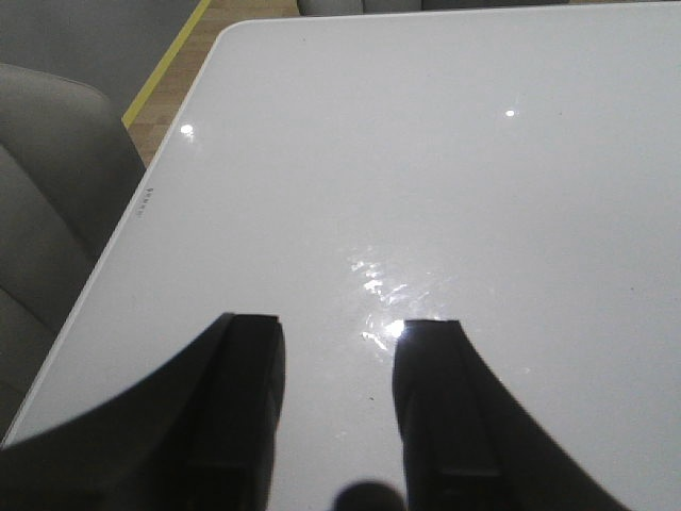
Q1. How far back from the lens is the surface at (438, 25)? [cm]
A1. 75.7 centimetres

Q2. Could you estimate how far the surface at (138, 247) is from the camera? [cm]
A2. 53.9 centimetres

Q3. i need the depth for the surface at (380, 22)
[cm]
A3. 78.1 centimetres

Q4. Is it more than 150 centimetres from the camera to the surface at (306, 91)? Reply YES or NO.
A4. NO

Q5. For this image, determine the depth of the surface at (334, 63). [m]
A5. 0.724 metres

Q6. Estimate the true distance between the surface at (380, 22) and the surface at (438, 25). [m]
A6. 0.087 metres

